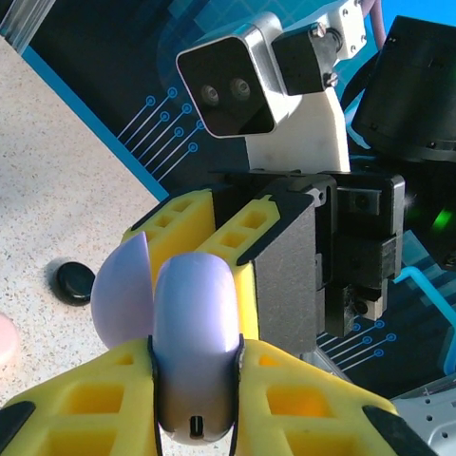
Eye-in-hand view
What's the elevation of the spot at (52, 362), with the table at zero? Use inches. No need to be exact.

0

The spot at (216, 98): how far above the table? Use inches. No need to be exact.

11

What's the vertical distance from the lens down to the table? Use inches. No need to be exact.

12

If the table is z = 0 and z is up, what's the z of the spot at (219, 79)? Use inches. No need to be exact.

11

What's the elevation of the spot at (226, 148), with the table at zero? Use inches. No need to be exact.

5

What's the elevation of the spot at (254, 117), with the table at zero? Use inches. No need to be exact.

11

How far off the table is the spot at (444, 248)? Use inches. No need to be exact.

12

